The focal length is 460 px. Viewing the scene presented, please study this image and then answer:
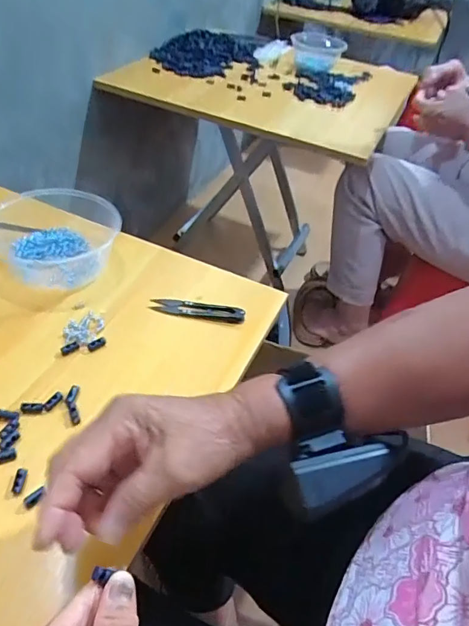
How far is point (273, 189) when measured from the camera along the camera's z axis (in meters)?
1.35

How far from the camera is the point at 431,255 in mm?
953

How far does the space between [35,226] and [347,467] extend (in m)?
0.49

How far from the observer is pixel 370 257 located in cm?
103.5

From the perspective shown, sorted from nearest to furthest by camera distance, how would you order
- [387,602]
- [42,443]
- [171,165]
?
[387,602] → [42,443] → [171,165]

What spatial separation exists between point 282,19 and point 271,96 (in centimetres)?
76.7

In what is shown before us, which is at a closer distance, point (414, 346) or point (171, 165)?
point (414, 346)

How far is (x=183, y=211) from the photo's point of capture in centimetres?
137.3

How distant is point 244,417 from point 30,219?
0.45 meters

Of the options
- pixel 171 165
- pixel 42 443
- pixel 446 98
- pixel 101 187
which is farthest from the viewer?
pixel 171 165

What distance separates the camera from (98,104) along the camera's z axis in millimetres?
982

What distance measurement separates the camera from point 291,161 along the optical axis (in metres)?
1.70

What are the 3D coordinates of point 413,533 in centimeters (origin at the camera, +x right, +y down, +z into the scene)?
(11.1, 13.8, 28.3)

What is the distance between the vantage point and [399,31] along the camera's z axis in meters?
1.77

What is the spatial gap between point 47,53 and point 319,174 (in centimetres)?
113.3

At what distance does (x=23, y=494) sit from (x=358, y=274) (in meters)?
0.88

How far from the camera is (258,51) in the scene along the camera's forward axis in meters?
1.19

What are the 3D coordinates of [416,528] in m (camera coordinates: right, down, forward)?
(0.114, 0.136, 0.286)

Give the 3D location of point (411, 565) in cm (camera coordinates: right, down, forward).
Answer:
(10.4, 14.8, 26.4)

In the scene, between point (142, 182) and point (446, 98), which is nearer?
point (446, 98)

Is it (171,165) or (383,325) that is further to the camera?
(171,165)

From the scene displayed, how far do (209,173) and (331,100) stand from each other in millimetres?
603

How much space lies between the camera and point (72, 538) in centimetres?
24.1
